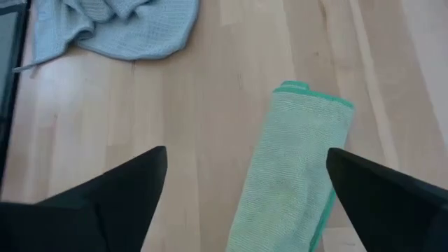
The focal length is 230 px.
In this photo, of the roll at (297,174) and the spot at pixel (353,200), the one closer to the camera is the spot at pixel (353,200).
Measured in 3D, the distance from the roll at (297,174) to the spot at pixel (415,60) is 20.2 centimeters.
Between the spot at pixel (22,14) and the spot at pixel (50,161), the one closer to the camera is the spot at pixel (50,161).
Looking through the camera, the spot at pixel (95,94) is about 36.0 centimeters away.
